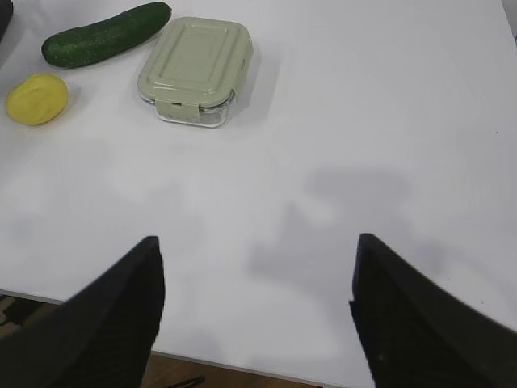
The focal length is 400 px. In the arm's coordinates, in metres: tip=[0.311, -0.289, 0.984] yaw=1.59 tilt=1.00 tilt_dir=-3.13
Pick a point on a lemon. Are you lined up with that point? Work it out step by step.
Lemon: pixel (40, 97)
Spot straight below the gripper: (250, 368)
Error right in the image ≈ -0.225 m
Error up in the image ≈ 0.269 m
Image right, in the arm's axes = (cos(yaw), sin(yaw)) = (cos(1.59), sin(1.59)) = (-0.019, 1.000)
Image up, in the arm's axes = (-sin(yaw), cos(yaw)) = (-1.000, -0.019)
Move = error right × image right + error up × image up = -0.225 × (-0.019, 1.000) + 0.269 × (-1.000, -0.019) = (-0.265, -0.230) m
Target = tip + move = (0.311, -0.289) + (-0.265, -0.230) = (0.046, -0.519) m
Distance to move = √((-0.265)² + (-0.230)²) = 0.351 m
Lined up (within 0.02 m)? 0.351 ≥ 0.02, so no
